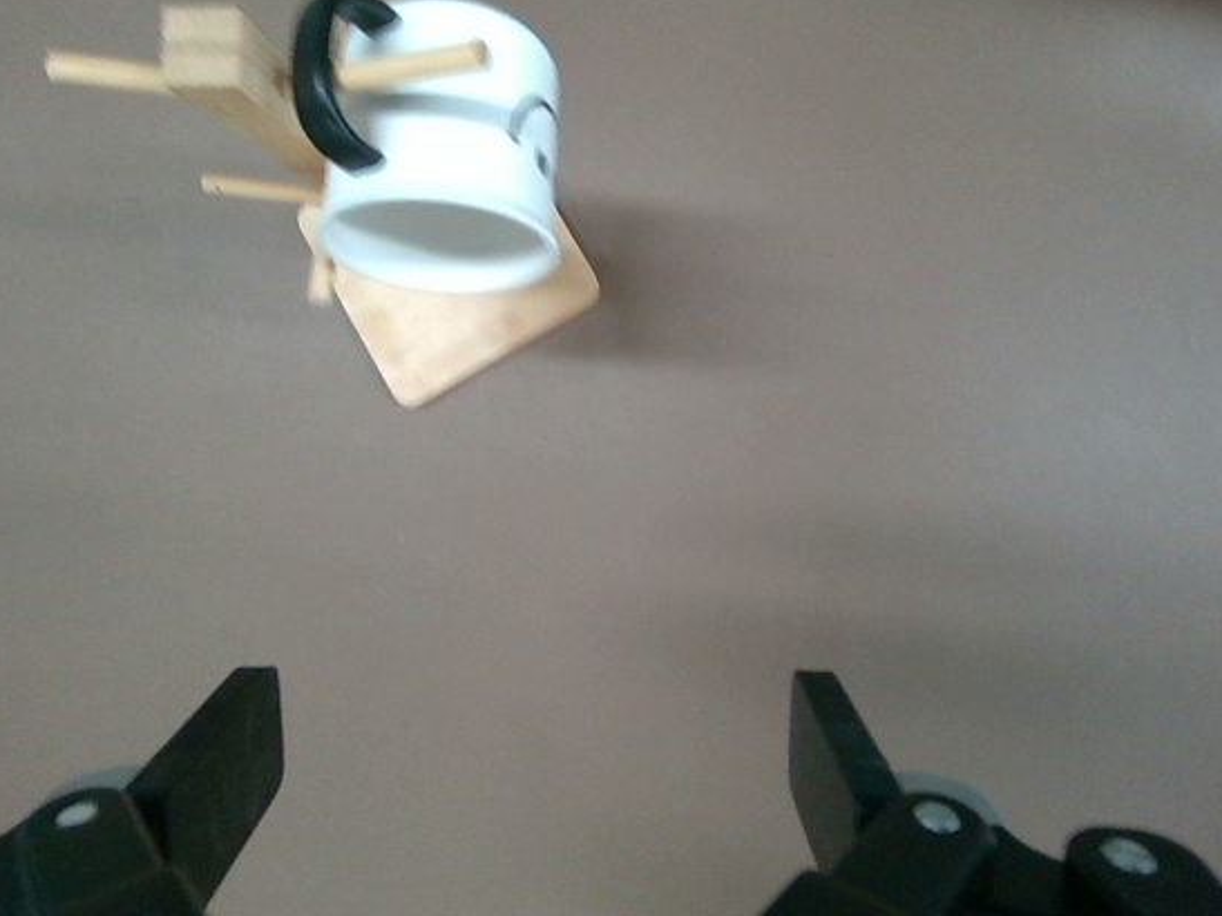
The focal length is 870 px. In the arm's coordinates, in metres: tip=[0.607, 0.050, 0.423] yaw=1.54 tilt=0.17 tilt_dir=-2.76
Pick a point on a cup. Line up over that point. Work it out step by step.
Cup: at (443, 146)
Going straight down, the gripper lands at: (621, 524)
Offset right in the picture ≈ -0.049 m
Offset up in the picture ≈ 0.159 m
Picture right, in the arm's axes = (cos(yaw), sin(yaw)) = (cos(1.54), sin(1.54)) = (0.031, 1.000)
Picture up, in the arm's axes = (-sin(yaw), cos(yaw)) = (-1.000, 0.031)
Move = offset right * picture right + offset up * picture up = -0.049 * (0.031, 1.000) + 0.159 * (-1.000, 0.031) = (-0.161, -0.044) m
Goal = tip + move = (0.607, 0.050) + (-0.161, -0.044) = (0.446, 0.006) m
Distance to move = sqrt((-0.161)^2 + (-0.044)^2) = 0.167 m
Lined up already (within 0.02 m)? 0.167 >= 0.02, so no
